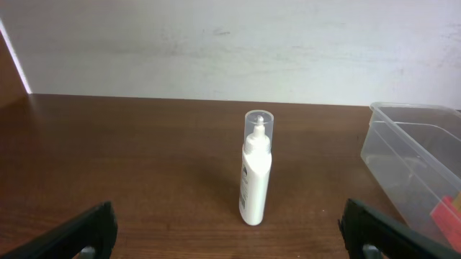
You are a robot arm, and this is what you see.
Advance the TCP 30cm along its approach direction: would it remain short of the container at column 412, row 144? Answer in JSON. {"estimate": false}
Tell me the distance between the camera and the bottle. [centimeters] Answer in JSON. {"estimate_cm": 24.5}
Is the gripper's aim off the bottle by no more than 3cm? Answer in JSON. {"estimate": false}
